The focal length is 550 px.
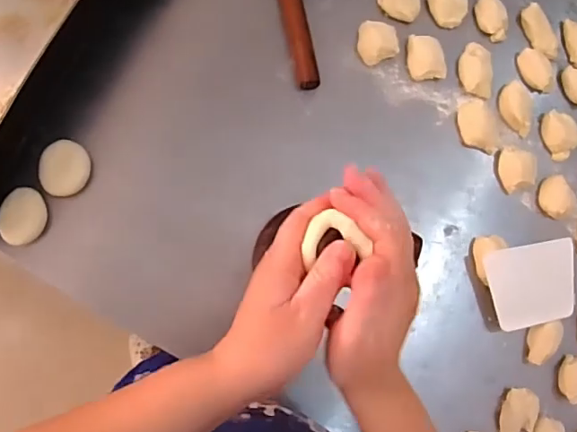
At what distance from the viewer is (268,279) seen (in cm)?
34.4

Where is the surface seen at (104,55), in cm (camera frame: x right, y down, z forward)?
(-22.4, -20.5, 63.7)

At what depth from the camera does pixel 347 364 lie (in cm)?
33.3

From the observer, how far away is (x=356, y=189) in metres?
0.36

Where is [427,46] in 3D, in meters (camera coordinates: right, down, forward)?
(0.173, -0.213, 0.645)

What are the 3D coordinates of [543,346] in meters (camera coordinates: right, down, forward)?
(0.310, 0.147, 0.597)

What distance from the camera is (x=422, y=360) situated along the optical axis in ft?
2.02

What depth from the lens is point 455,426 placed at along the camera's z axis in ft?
1.98

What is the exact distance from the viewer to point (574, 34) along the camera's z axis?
68.3cm

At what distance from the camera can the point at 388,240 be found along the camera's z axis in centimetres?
33.6

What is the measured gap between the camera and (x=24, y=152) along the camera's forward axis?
0.58 meters

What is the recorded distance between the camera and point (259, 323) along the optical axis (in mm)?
334
